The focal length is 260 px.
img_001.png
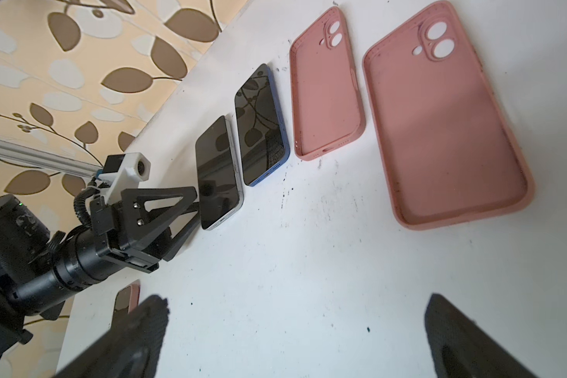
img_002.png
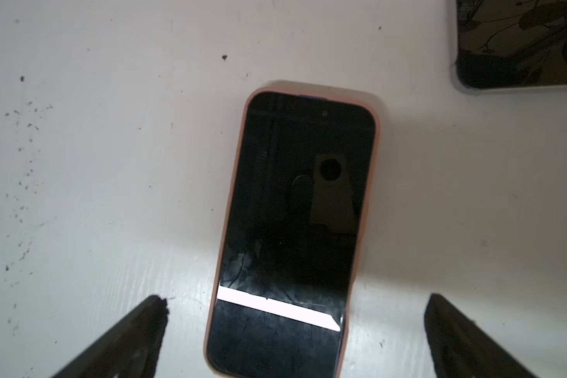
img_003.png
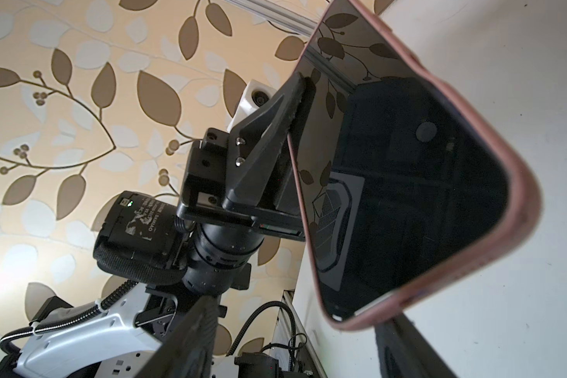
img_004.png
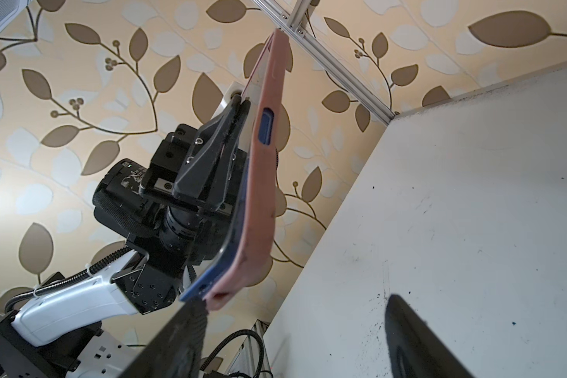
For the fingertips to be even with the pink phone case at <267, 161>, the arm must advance 25mm.
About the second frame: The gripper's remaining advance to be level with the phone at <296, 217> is 51mm.
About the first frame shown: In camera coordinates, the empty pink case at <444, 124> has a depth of 173mm.
